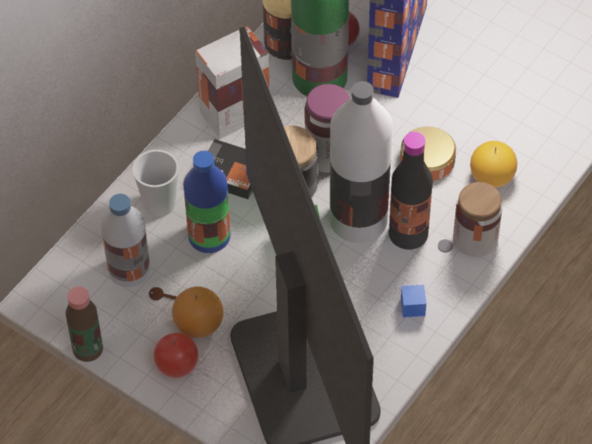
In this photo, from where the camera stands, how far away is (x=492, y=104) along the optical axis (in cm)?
309.8

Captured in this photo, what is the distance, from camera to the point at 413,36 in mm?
3120

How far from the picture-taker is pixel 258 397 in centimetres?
279.0

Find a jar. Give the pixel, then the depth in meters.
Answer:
(477, 219), 2.853 meters

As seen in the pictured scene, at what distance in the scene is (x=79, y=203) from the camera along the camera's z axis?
3754 millimetres

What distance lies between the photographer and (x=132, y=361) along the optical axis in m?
2.84

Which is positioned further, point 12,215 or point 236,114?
point 12,215

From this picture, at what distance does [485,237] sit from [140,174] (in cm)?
52.2

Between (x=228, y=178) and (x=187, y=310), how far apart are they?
26.7 cm

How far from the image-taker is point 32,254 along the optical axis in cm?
369.1

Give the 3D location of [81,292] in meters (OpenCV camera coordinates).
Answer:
(-0.297, 0.098, 2.735)

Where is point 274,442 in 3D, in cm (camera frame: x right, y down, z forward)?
(-2.9, 30.8, 274.8)

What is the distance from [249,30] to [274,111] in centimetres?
51.2

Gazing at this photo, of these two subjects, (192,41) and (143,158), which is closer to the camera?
(143,158)

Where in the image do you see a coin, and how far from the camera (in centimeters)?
(445,246), 294.3 centimeters

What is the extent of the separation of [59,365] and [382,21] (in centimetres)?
104.1

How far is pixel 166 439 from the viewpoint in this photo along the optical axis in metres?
3.54

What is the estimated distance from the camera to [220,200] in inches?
112.06
